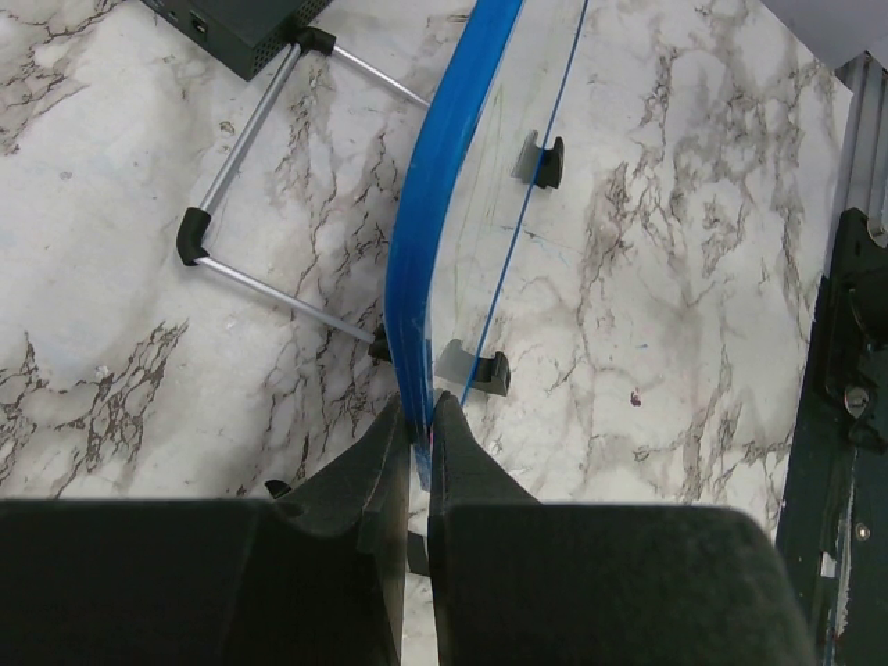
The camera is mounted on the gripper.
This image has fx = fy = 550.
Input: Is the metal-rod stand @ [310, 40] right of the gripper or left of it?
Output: Left, that's it.
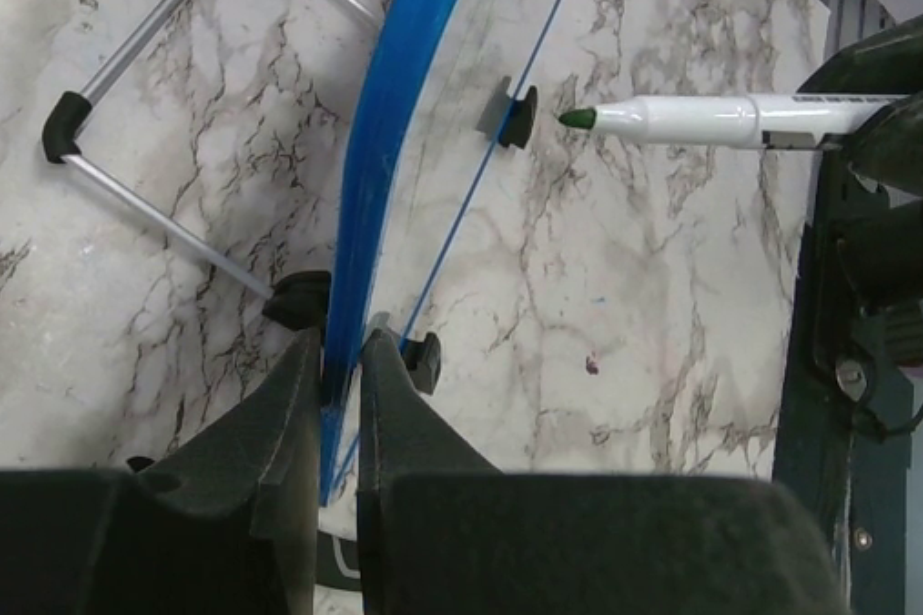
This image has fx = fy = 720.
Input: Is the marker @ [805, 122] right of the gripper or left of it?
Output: Right, that's it.
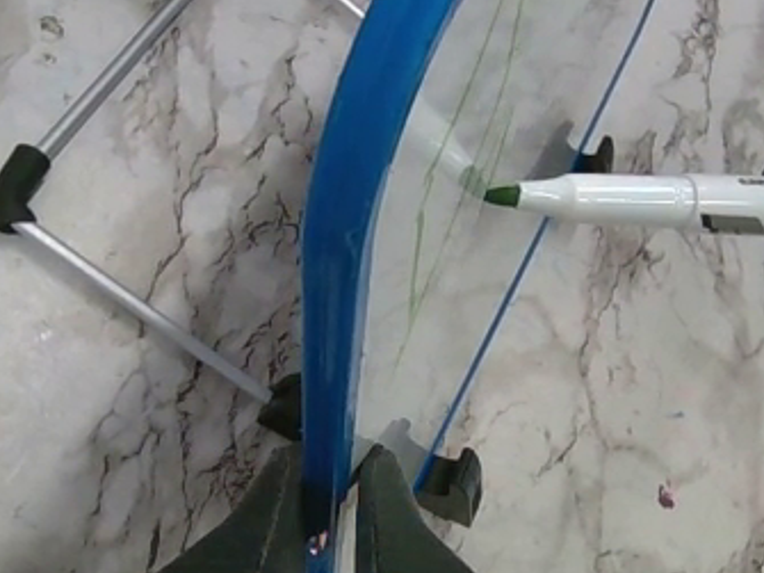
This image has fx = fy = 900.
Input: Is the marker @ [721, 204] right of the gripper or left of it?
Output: Right, that's it.
